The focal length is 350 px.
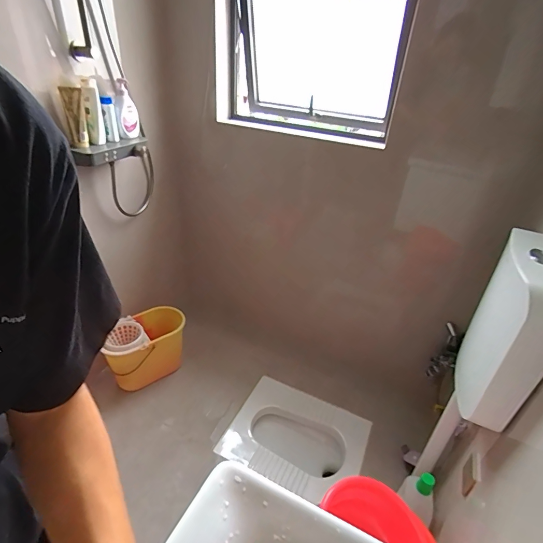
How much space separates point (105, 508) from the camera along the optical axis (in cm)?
31.1

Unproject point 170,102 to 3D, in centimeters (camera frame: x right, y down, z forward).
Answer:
(-48.1, -80.3, 165.6)

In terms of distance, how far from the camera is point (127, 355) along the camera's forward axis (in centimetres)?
155.2

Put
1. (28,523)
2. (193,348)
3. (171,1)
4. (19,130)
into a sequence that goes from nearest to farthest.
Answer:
(19,130) → (28,523) → (171,1) → (193,348)

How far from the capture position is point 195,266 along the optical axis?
206.5 cm

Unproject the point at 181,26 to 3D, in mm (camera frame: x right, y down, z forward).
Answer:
(-375, -1022, 1457)

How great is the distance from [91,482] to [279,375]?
5.781 ft

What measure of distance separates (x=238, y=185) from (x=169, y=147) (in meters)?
0.397

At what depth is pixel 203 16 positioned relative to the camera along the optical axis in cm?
139.7

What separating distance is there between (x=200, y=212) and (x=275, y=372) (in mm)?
1009

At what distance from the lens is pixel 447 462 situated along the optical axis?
1.161m

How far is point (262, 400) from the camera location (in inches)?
68.12

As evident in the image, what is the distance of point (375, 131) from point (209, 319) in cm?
132.6

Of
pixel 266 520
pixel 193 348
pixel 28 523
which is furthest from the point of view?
pixel 193 348

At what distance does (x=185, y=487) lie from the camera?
134.0 cm

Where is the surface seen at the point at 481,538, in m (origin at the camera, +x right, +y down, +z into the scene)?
(0.637, 0.812, 1.061)

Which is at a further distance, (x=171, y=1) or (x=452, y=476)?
(x=171, y=1)

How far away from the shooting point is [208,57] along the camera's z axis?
4.871 feet

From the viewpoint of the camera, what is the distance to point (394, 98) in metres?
1.476

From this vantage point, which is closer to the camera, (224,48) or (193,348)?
(224,48)

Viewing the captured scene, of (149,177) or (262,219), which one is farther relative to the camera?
(262,219)

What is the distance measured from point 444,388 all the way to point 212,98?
5.397 ft

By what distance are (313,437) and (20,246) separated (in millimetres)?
1616
